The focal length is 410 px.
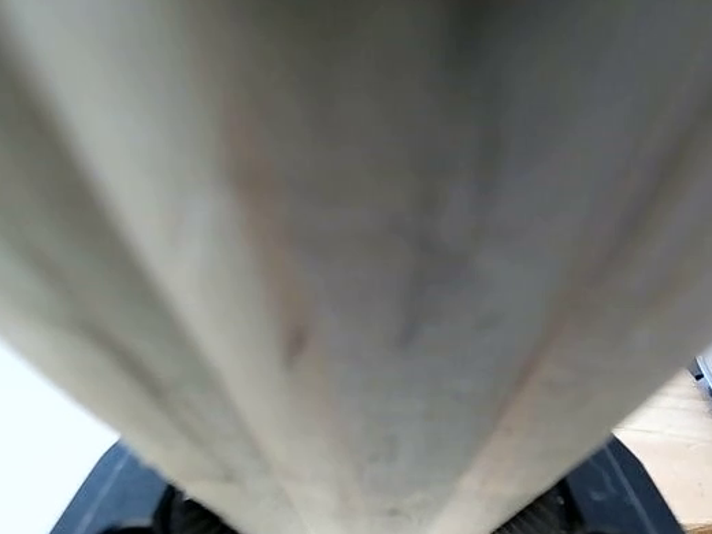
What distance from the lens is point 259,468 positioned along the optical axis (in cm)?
6.1

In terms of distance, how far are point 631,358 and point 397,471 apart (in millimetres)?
36

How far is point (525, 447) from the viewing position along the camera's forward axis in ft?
0.187

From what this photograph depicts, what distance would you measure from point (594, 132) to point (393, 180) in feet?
0.082

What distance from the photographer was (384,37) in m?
0.049

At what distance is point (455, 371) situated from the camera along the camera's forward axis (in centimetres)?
5.1

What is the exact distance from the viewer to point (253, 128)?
48 millimetres

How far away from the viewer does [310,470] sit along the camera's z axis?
0.060 metres

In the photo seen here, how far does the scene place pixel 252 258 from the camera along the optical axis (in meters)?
0.051

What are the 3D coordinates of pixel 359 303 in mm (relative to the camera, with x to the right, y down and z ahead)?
(0, 4, 50)

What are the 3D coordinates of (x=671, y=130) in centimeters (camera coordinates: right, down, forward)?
(3.6, -1.5, 4.6)

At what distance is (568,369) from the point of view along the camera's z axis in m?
0.051

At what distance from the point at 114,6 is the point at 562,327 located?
0.067 m

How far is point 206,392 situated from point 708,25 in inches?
2.83

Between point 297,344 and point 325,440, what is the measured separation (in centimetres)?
1.5

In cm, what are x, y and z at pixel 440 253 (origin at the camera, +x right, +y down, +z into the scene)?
(1.0, -0.1, 4.7)

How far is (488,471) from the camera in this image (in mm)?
60
